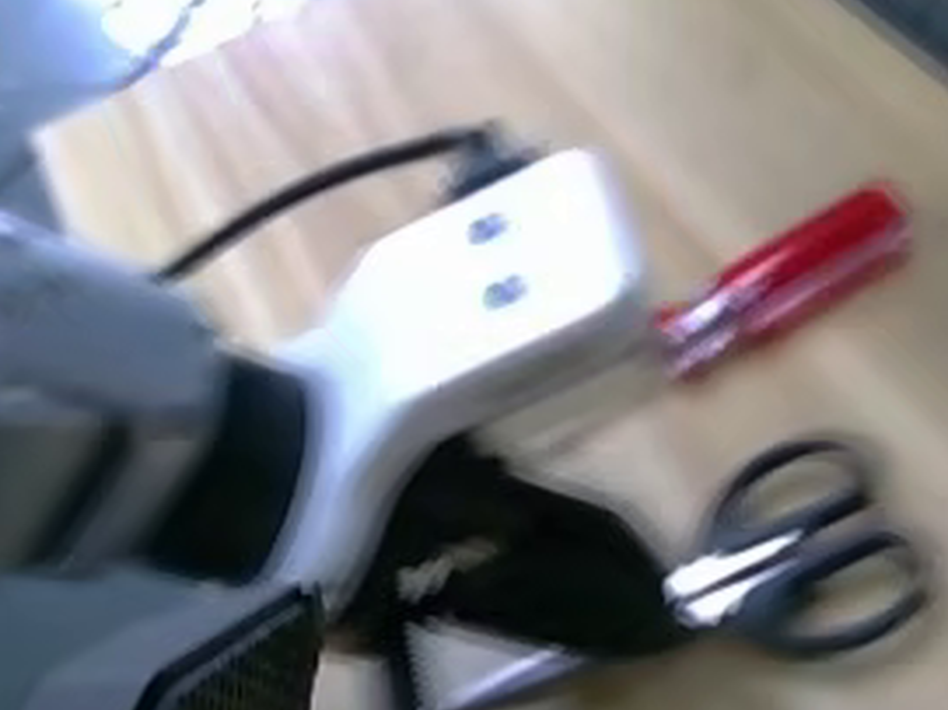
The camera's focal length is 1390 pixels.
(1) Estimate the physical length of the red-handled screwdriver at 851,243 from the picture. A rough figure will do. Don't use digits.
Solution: three inches
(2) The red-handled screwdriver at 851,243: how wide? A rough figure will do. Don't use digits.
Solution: one inch
